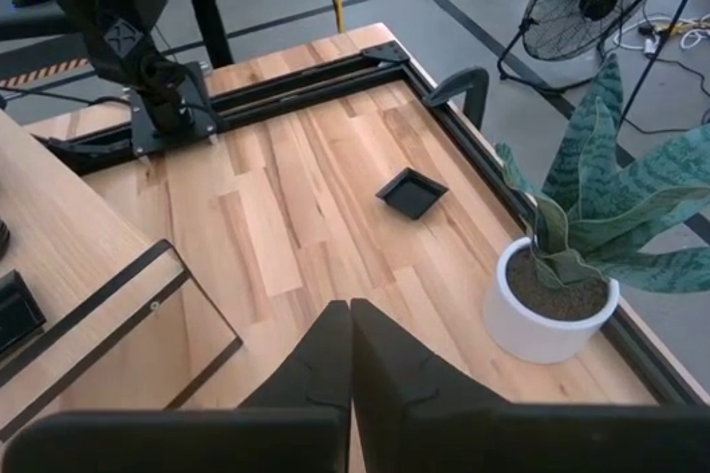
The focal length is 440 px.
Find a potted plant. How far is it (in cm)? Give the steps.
Position in the image: (551, 292)
Edge pixels: (612, 56), (612, 311)
Apparent size = 311 - 56 = 255 px
True size ~ 19.1 cm
Depth = focal length * true size / apparent size = 440 * 19.1 / 255 = 33.0 cm
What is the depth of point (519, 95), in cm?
192.2
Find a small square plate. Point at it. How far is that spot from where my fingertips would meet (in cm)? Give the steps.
Where the fingertips would meet: at (350, 318), depth ~ 10.9 cm
Small square plate: at (411, 192), depth ~ 53.3 cm
Ahead = object depth - fingertip depth = 53.3 - 10.9 = 42.4 cm
Right of the fingertips ~ 11.6 cm
Down from the fingertips ~ -8.2 cm
Distance = sqrt(ahead**2 + right**2 + down**2) = sqrt(42.4**2 + 11.6**2 + (-8.2)**2) = 44.7 cm
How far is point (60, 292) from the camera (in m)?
0.334
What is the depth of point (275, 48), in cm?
243.4
